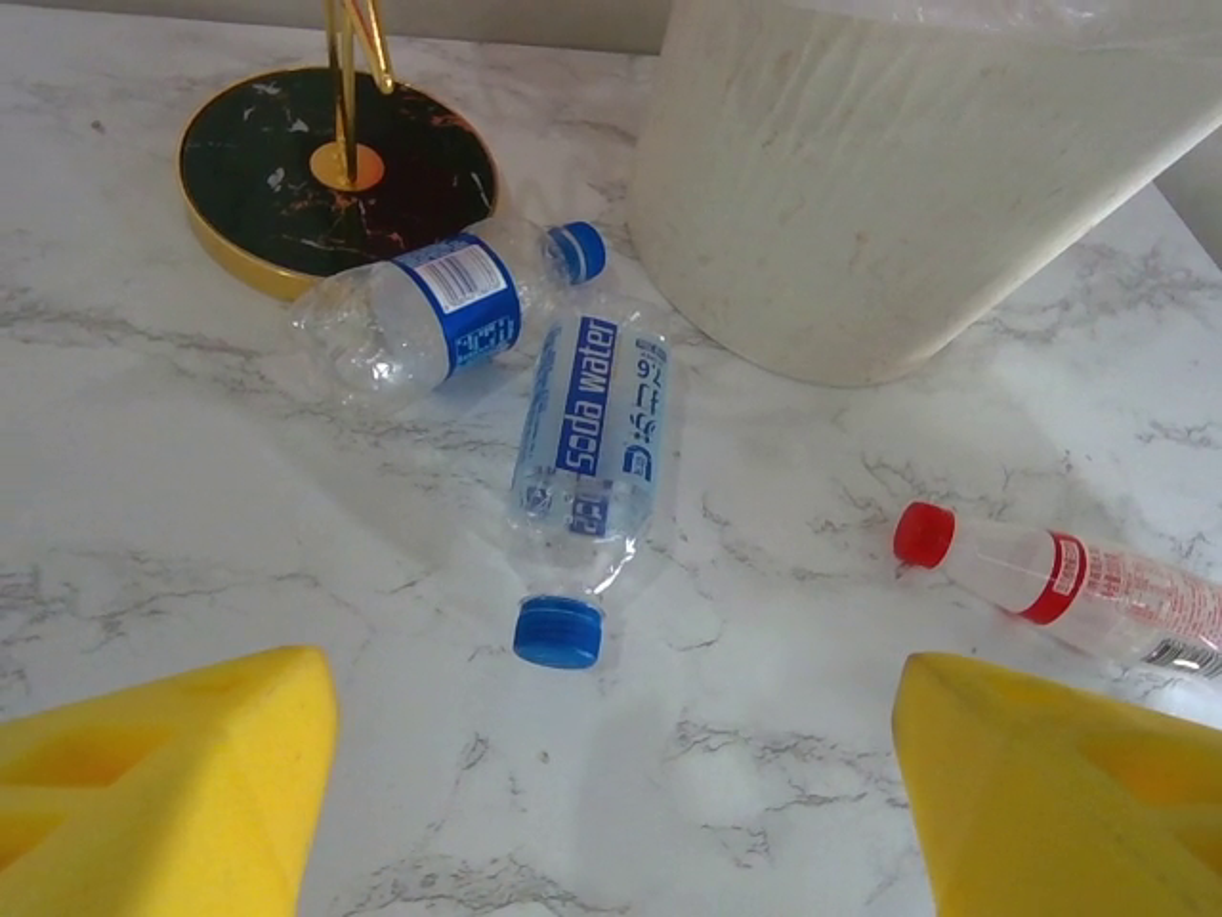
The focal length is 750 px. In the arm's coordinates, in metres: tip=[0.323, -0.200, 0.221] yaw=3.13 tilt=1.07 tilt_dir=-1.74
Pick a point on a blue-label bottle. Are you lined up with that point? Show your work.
Blue-label bottle: at (413, 316)
Where the gripper would land if lowered straight down: (454, 819)
Offset right in the image ~ -0.044 m
Offset up in the image ~ 0.180 m
Image right, in the arm's axes = (cos(yaw), sin(yaw)) = (cos(3.13), sin(3.13)) = (-1.000, 0.012)
Image up, in the arm's axes = (-sin(yaw), cos(yaw)) = (-0.012, -1.000)
Move = offset right * image right + offset up * image up = -0.044 * (-1.000, 0.012) + 0.180 * (-0.012, -1.000) = (0.042, -0.181) m
New position = tip + move = (0.323, -0.200) + (0.042, -0.181) = (0.365, -0.381) m
Distance to move = sqrt(0.042**2 + (-0.181)**2) = 0.186 m
Lined up (within 0.02 m)? 0.186 >= 0.02, so no
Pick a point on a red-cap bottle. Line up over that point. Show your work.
Red-cap bottle: at (1070, 581)
Where the gripper would land if lowered straight down: (454, 819)
Offset right in the image ~ 0.262 m
Offset up in the image ~ 0.104 m
Image right, in the arm's axes = (cos(yaw), sin(yaw)) = (cos(3.13), sin(3.13)) = (-1.000, 0.012)
Image up, in the arm's axes = (-sin(yaw), cos(yaw)) = (-0.012, -1.000)
Move = offset right * image right + offset up * image up = 0.262 * (-1.000, 0.012) + 0.104 * (-0.012, -1.000) = (-0.263, -0.101) m
New position = tip + move = (0.323, -0.200) + (-0.263, -0.101) = (0.060, -0.301) m
Distance to move = sqrt((-0.263)**2 + (-0.101)**2) = 0.282 m
Lined up already (within 0.02 m)? 0.282 >= 0.02, so no
